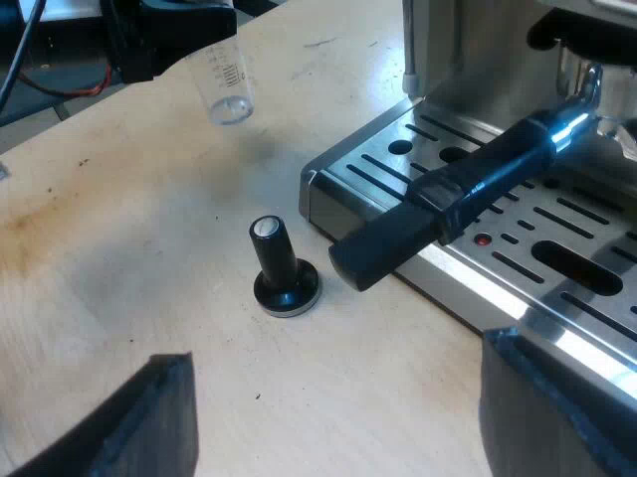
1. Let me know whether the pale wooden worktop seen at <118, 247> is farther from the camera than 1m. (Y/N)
N.
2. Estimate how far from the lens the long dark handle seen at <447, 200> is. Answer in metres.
0.267m.
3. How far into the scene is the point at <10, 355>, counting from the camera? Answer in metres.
0.469m.
